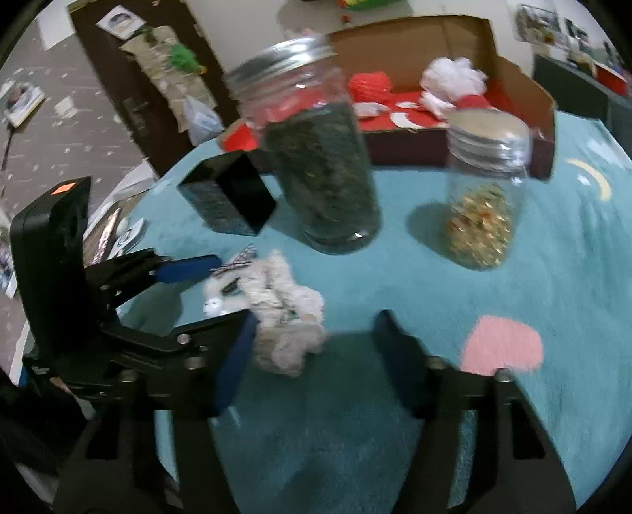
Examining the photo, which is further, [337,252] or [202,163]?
[202,163]

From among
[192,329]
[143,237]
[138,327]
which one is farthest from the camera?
[143,237]

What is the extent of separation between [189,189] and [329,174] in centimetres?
13.7

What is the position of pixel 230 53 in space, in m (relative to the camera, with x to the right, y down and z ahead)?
(-0.543, -1.301, 1.129)

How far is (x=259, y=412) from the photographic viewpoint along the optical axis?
4.16 inches

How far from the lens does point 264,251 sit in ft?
0.617

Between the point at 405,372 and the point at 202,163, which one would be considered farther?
the point at 202,163

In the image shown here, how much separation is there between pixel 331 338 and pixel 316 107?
0.370ft

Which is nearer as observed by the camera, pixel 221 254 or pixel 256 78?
pixel 256 78

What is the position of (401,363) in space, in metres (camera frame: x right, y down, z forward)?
(0.033, 0.042, 0.080)

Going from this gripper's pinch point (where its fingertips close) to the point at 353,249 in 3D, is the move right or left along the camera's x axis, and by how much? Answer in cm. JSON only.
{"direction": "right", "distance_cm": 2.5}

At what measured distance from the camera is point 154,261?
16.6cm

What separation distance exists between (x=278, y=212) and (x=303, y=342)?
13.6cm

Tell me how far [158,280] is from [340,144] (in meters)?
0.162

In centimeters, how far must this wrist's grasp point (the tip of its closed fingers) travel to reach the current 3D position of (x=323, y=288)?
2.2

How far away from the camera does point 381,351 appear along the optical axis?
10.2 centimetres

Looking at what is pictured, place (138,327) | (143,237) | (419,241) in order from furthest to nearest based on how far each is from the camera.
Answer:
(143,237) > (138,327) > (419,241)

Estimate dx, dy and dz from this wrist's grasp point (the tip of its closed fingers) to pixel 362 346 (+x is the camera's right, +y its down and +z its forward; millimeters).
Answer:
(23, 11, -16)

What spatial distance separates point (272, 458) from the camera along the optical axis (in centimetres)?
8.6

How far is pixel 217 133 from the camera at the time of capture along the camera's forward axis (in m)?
1.200

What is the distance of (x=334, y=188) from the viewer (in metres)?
0.123

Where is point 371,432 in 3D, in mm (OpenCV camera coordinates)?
(25, 79, 83)

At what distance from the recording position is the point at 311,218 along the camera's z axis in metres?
0.142

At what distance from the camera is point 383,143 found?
0.589 ft

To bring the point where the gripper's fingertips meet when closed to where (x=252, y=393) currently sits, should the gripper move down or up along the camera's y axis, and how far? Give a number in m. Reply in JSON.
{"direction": "down", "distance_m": 0.041}
